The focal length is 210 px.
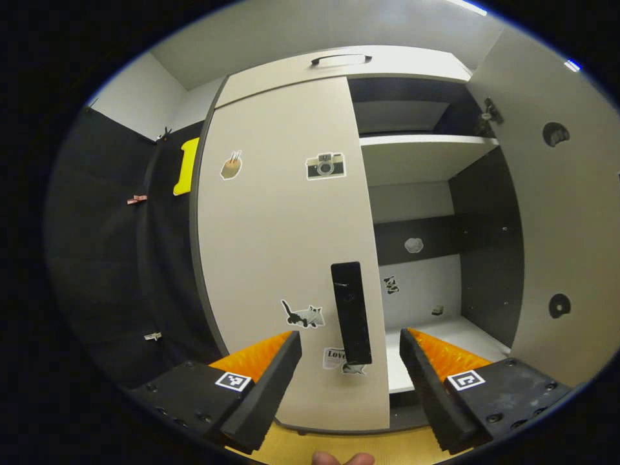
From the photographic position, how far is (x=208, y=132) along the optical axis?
307mm

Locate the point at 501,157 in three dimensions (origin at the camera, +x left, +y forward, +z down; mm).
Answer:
(-308, 209, -148)

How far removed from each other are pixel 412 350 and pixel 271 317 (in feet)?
0.670

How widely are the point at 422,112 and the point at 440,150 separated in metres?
0.195

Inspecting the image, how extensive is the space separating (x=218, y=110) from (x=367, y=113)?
330 millimetres

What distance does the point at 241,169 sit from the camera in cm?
28.0

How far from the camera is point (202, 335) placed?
737 mm

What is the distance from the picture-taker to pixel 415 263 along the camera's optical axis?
0.479 metres

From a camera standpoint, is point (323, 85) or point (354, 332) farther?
point (323, 85)

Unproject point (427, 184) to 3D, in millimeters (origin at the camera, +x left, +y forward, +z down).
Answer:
(-312, 480, -152)

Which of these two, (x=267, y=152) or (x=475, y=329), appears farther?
(x=475, y=329)

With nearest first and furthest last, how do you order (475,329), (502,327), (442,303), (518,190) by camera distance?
(518,190) < (502,327) < (475,329) < (442,303)

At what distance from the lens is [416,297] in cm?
47.5

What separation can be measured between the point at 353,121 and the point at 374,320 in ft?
0.973

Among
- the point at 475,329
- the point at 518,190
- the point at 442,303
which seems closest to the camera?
the point at 518,190

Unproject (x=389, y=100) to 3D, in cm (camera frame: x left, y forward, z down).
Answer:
(-15.1, 33.3, -32.5)

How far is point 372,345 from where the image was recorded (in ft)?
0.723

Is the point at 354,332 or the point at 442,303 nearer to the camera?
the point at 354,332

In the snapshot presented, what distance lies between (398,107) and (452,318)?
25.61 inches

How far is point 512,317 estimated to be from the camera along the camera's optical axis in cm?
20.6

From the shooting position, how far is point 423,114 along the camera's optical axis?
1.226 ft

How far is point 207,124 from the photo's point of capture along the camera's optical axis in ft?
1.012

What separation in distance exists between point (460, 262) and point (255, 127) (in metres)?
0.589
